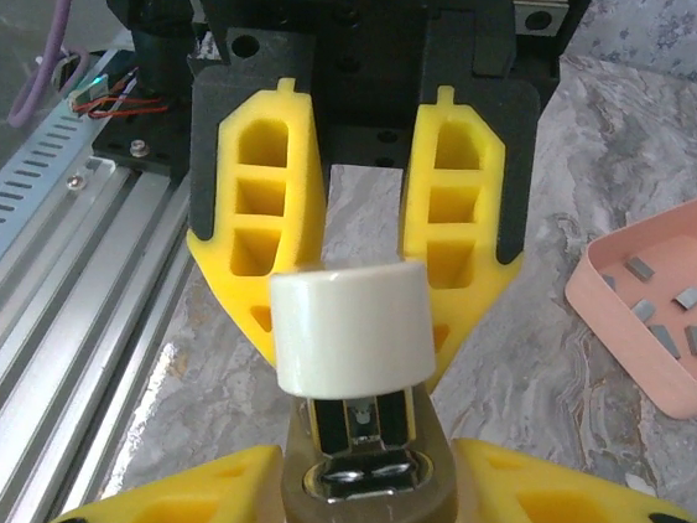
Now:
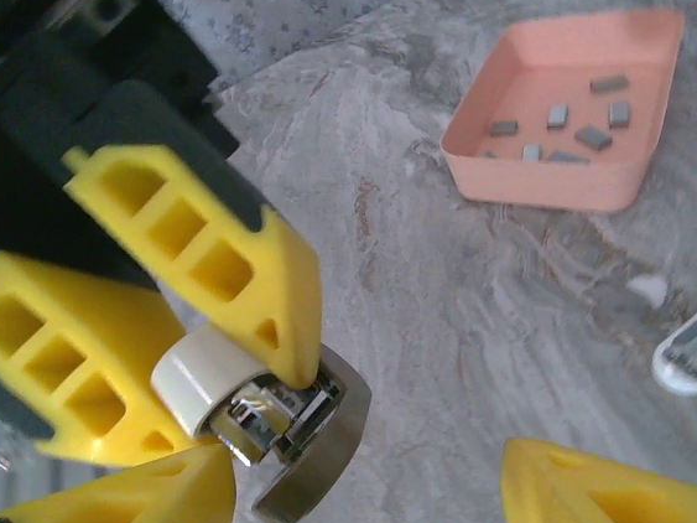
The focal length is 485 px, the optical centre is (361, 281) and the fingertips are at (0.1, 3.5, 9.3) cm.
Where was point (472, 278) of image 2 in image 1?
[520, 364]
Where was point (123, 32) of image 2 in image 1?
[525, 40]
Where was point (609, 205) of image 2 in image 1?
[664, 404]
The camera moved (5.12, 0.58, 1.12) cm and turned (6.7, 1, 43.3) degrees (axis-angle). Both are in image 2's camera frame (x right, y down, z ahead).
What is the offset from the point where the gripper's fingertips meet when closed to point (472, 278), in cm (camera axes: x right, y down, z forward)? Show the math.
Match in image 1: (520, 364)
Lens distortion: small
Corrected for the turn = (520, 364) rotated by (-6.7, -1, -43.3) degrees = (547, 287)
Shift in x = 547 - 472 = 75 px
Pixels from centre = 547 - 361 = 186 px
Depth = (focal length · move right - pixels from centre · move ahead) / shift = (485 · 5.12 - 186 · 1.12) / 75 = (2483.2 - 208.32) / 75 = 2274.88 / 75 = 30.3 cm
Right of the camera = (x - centre x) · depth / focal length = (472 - 361) · 30.3 / 485 = 6.9 cm
Down from the camera = (y - centre y) · depth / focal length = (278 - 281) · 30.3 / 485 = -0.2 cm
From the fingertips = (right, down, depth) - fingertips = (6.9, -0.2, 30.3) - (0.1, 3.5, 9.3) = (6.8, -3.7, 21.0) cm
Between the fingers? no
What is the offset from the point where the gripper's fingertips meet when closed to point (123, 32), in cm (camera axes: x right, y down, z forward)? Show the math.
Match in image 1: (525, 40)
Lens distortion: small
Corrected for the turn = (525, 40) rotated by (-6.7, -1, -43.3) degrees = (330, 63)
Shift in x = 330 - 123 = 207 px
Pixels from centre = 330 - 361 = -31 px
Depth = (focal length · move right - pixels from centre · move ahead) / shift = (485 · 5.12 - (-31) · 1.12) / 207 = (2483.2 - (-34.72)) / 207 = 2517.92 / 207 = 12.2 cm
Right of the camera = (x - centre x) · depth / focal length = (123 - 361) · 12.2 / 485 = -6.0 cm
Down from the camera = (y - centre y) · depth / focal length = (32 - 281) · 12.2 / 485 = -6.3 cm
From the fingertips = (right, down, depth) - fingertips = (-6.0, -6.3, 12.2) - (0.1, 3.5, 9.3) = (-6.1, -9.8, 2.9) cm
Between the fingers? no
